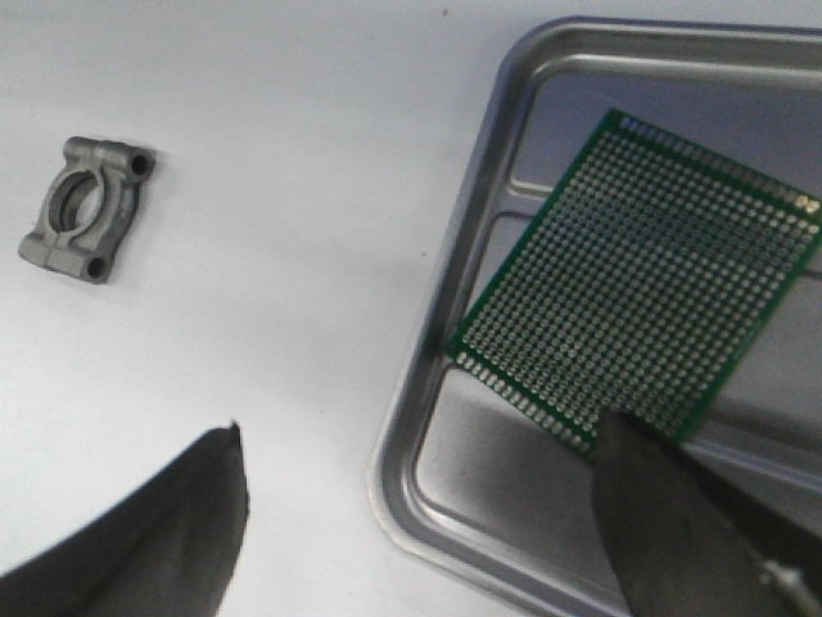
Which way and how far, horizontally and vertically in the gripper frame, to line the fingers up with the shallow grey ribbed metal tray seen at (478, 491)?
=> right: 0.015 meters, down: 0.034 meters
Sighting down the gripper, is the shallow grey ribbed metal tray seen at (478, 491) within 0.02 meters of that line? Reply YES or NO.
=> NO
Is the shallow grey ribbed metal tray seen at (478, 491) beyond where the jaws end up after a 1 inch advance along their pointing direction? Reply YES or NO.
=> YES
